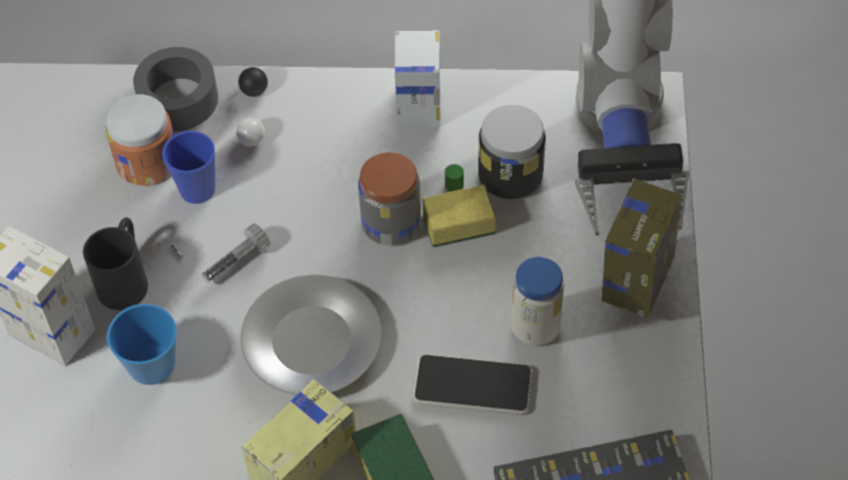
In this image, the depth of the plate at [310, 333] is roughly 2.09 metres.
Of the two, the spot at pixel [153, 335] and the spot at pixel [222, 21], the one nearest the camera is the spot at pixel [153, 335].
From the viewpoint of this photo, the box at [640, 247] is 1.95 metres away.
From the viewpoint of this photo, the spot at pixel [455, 167] is 2.20 metres away.
Measured from the camera, the spot at pixel [262, 409] is 2.03 metres away.
From the lens, the spot at pixel [676, 68] is about 3.14 metres away.
Of the spot at pixel [408, 14] and the spot at pixel [317, 359], the lower depth value goes to the spot at pixel [317, 359].
